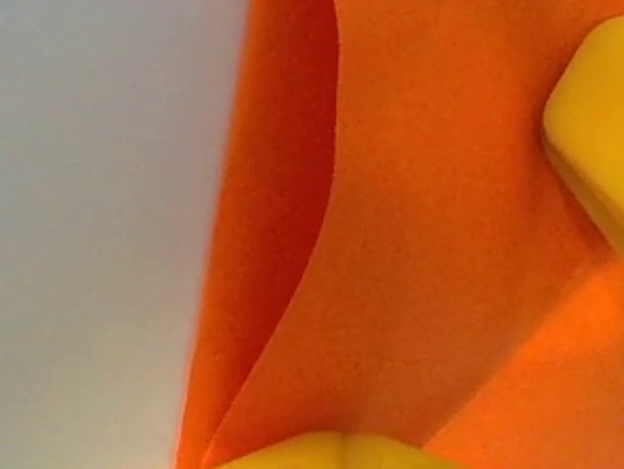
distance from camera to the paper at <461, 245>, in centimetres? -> It's roughly 9.3 centimetres from the lens.
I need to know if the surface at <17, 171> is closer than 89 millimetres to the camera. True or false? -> True.
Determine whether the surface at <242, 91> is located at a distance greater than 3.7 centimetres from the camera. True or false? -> True.
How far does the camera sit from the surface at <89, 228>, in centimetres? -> The camera is 7.2 centimetres from the surface at <89, 228>.
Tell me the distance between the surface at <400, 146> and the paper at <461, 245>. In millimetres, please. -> Around 15 millimetres.
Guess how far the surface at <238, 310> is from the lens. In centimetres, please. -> Maybe 8.2 centimetres.
